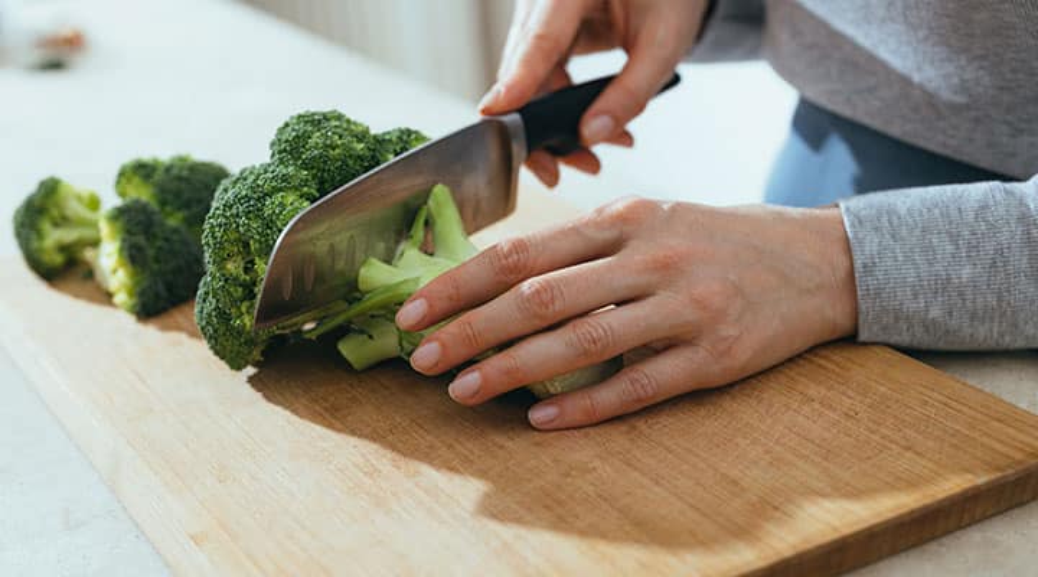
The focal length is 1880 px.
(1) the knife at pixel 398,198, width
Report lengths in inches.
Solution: Around 2.3 inches.
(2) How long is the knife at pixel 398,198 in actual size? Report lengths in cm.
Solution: Around 27.0 centimetres.
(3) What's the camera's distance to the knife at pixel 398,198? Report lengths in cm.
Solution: Around 107.5 centimetres.
